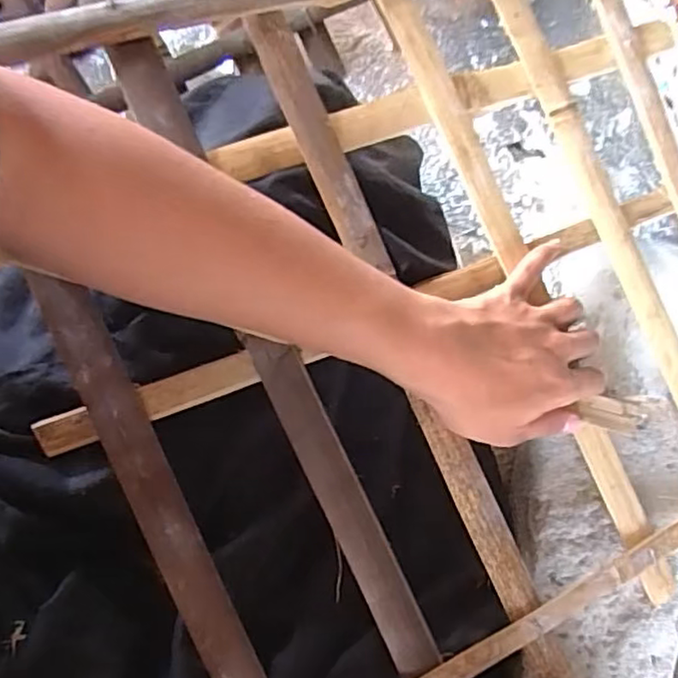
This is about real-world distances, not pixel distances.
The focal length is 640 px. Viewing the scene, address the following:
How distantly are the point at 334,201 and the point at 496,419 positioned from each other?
16.9cm

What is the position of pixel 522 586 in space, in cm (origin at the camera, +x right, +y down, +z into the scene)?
(11.9, 16.2, 39.4)

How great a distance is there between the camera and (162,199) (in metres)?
0.311

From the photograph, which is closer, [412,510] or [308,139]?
[308,139]

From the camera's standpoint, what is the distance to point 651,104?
0.502 metres

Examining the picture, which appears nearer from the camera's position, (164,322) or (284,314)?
(284,314)

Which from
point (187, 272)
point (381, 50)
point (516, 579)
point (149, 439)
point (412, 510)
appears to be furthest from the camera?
point (381, 50)

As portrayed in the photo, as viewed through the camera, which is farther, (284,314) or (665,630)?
(665,630)

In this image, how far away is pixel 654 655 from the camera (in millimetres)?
414

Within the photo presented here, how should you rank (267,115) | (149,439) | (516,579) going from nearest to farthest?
(149,439) < (516,579) < (267,115)

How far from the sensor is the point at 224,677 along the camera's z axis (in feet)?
1.118

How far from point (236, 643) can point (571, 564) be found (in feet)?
0.798

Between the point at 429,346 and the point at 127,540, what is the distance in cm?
21.4

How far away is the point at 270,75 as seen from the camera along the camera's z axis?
0.419 metres

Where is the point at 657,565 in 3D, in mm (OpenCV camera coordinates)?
(220, 158, 422)

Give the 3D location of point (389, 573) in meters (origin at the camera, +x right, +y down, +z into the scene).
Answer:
(0.030, 0.146, 0.376)

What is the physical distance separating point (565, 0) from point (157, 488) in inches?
25.87

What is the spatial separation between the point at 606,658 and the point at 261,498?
0.864 ft

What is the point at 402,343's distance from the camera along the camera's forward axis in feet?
1.142

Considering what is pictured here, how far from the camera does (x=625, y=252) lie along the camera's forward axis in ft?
1.561

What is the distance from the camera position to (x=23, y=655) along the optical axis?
33.0 centimetres

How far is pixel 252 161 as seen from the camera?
1.368ft

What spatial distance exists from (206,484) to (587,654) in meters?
0.286
